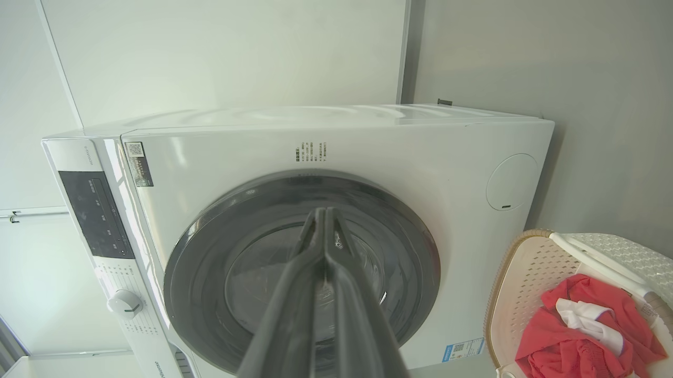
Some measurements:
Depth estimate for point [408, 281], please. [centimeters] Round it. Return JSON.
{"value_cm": 48}
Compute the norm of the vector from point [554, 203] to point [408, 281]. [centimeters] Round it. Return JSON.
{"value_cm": 30}
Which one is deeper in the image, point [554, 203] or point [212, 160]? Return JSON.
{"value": "point [554, 203]"}
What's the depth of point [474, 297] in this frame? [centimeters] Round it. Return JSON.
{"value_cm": 56}
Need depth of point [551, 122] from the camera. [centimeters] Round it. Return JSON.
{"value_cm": 42}
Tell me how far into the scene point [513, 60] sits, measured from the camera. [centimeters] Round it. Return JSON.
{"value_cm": 52}
